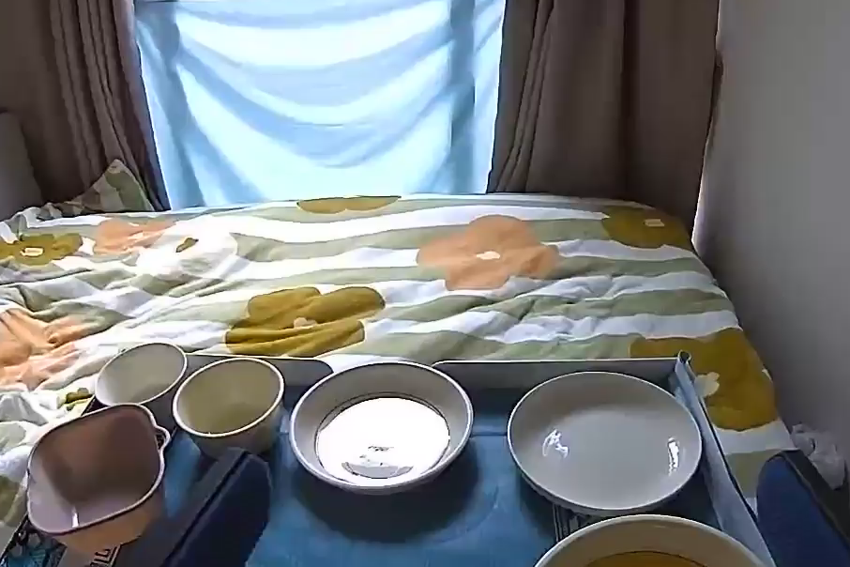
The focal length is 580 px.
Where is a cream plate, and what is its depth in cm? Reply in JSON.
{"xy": [601, 440], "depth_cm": 52.9}
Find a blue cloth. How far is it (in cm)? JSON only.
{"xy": [356, 89], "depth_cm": 159.1}
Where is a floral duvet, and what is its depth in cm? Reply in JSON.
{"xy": [559, 271], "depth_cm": 116.6}
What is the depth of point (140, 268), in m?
1.129
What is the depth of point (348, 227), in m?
1.301
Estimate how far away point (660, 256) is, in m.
1.206
